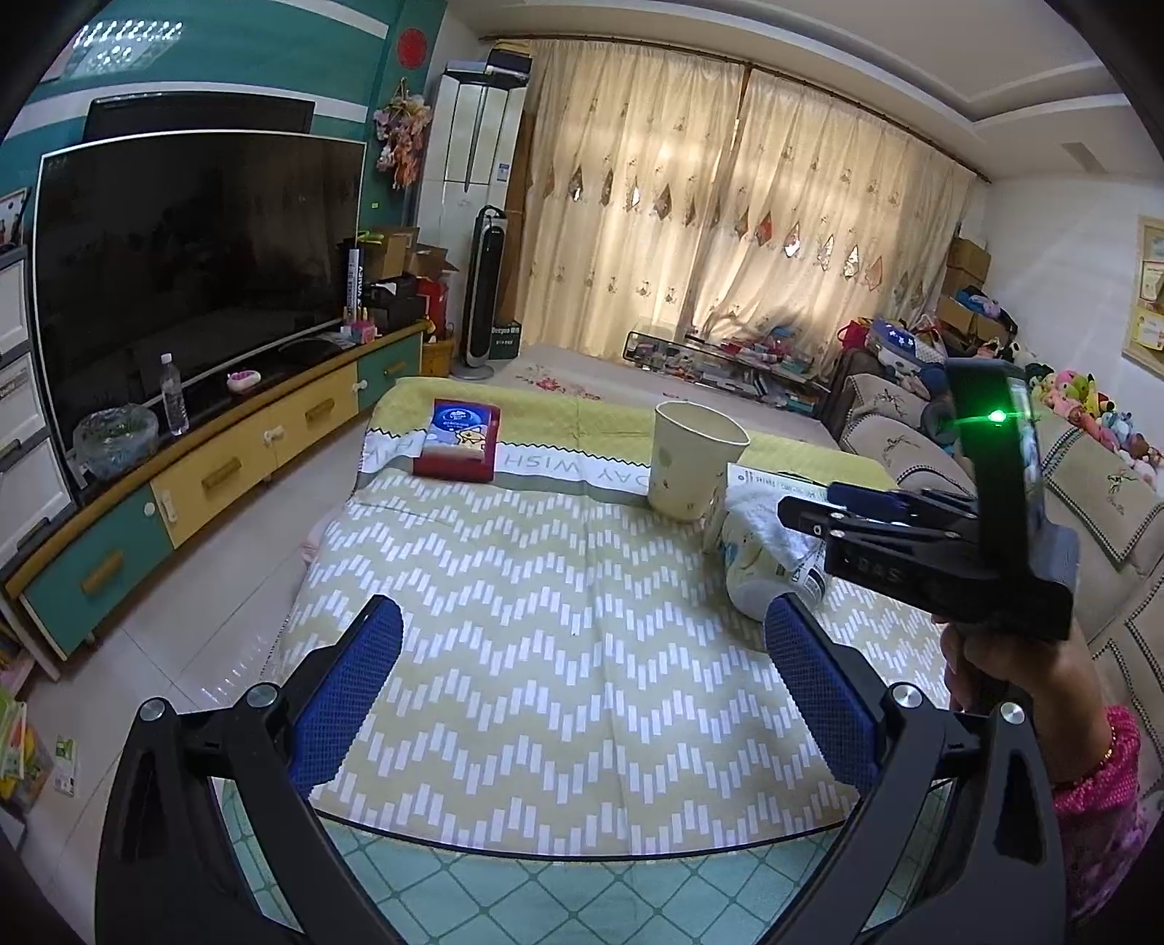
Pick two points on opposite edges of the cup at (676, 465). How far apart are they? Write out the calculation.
Actual size ~ 9.9 cm
Endpoints: (651, 505), (713, 409)
Apparent size = sqrt((713 - 651)**2 + (505 - 409)**2) = 114 px
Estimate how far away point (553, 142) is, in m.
2.211
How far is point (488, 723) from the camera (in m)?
0.192
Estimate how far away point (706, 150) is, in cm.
209.5
